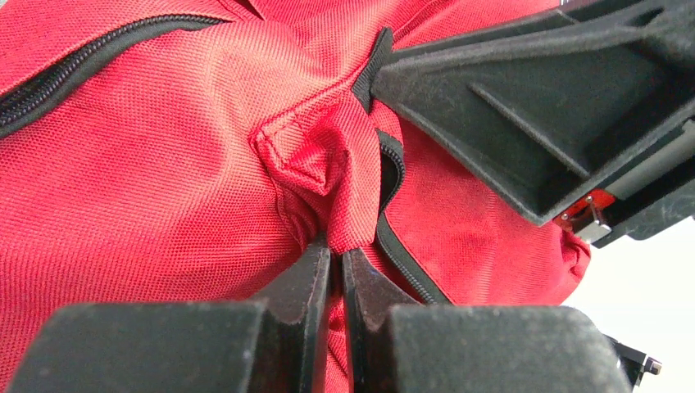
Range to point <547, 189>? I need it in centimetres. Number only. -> 13
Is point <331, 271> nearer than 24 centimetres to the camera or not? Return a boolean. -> True
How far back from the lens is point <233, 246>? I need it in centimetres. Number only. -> 12
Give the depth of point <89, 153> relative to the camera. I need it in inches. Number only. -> 4
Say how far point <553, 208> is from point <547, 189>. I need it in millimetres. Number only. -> 9
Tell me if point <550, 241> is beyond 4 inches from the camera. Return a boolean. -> True
